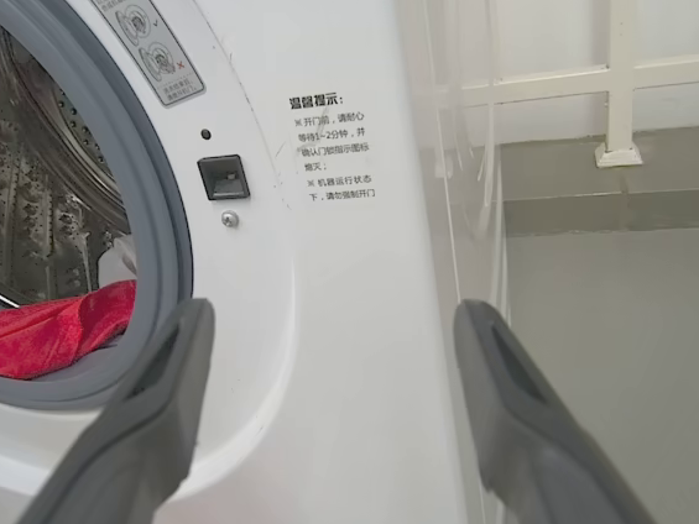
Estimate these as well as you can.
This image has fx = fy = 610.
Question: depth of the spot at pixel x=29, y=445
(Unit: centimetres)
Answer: 45.9 cm.

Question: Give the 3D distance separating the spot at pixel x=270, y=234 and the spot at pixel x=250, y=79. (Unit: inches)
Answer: 3.3 in.

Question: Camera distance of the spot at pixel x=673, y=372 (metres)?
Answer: 0.733 m.

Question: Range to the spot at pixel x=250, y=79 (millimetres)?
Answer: 233 mm.

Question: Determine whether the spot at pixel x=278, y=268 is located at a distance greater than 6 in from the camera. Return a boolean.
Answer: True

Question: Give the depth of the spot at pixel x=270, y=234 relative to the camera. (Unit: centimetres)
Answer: 29.3 cm.

